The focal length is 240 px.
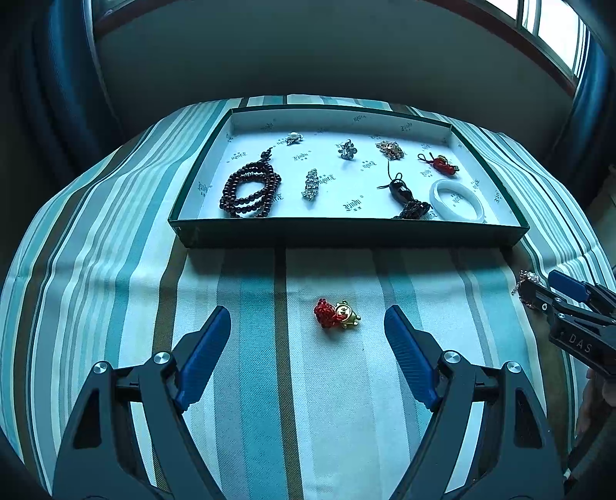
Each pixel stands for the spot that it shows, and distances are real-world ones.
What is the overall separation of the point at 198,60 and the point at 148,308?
70.4cm

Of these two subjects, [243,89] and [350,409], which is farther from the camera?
[243,89]

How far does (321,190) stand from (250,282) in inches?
4.35

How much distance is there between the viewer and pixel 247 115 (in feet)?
0.898

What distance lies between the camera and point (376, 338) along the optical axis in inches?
5.53

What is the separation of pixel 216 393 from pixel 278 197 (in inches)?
6.56

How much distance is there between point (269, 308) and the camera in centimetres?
15.1

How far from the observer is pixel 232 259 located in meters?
0.172

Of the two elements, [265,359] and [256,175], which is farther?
[256,175]

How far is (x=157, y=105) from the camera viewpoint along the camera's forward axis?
0.557m

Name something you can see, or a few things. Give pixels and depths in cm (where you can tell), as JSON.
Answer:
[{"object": "white bangle", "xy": [456, 200]}, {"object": "small red-and-gold charm", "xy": [336, 314], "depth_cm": 13.8}, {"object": "black pendant", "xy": [400, 192], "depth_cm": 20.3}, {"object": "dark green tray", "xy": [346, 230], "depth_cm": 16.1}, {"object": "dark bead bracelet", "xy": [250, 189]}]

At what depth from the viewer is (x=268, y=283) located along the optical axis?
16.2cm

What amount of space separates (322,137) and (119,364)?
1.048ft

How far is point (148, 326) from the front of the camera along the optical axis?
0.137 m

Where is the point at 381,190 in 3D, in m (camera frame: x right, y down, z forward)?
(0.073, -0.058, 0.221)

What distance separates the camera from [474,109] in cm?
59.2

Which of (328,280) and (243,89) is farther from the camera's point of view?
(243,89)

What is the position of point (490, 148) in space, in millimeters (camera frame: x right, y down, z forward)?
(395, -217, 364)
